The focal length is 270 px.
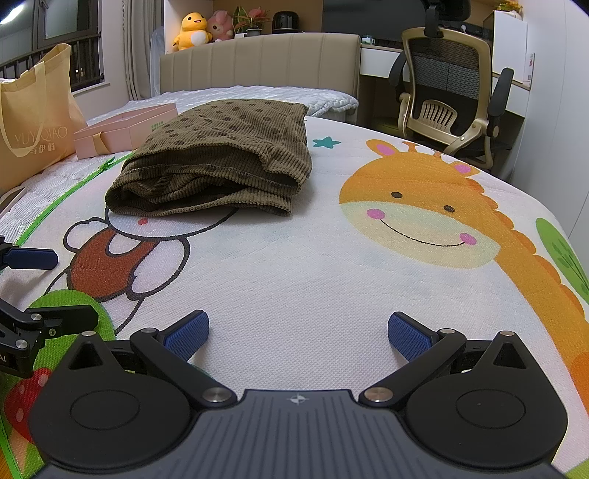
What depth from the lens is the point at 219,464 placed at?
37 mm

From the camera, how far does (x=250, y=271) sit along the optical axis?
17.8 centimetres

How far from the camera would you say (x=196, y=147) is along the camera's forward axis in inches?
8.67

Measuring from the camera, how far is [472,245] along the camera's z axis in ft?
0.651

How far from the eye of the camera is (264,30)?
1441mm

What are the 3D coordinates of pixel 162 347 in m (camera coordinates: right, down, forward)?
(-0.041, 0.029, 0.073)

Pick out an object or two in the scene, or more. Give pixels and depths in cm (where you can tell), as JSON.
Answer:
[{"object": "tan tote bag", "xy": [32, 122]}, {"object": "mat", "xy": [313, 276], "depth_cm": 17.5}]

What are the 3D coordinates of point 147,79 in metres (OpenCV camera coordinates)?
(-1.484, -1.698, 2.010)

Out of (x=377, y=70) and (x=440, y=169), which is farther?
(x=377, y=70)

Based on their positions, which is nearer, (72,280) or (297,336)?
(297,336)

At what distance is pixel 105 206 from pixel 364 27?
5.674 feet

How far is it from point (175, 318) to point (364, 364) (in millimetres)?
107

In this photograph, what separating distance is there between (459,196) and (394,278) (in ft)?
0.566

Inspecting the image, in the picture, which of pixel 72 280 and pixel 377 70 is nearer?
pixel 72 280

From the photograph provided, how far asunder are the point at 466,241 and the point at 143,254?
26.3 cm

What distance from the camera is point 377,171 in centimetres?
31.5

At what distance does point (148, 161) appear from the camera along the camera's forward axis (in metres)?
0.229

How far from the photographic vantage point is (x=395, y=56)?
1.043 m
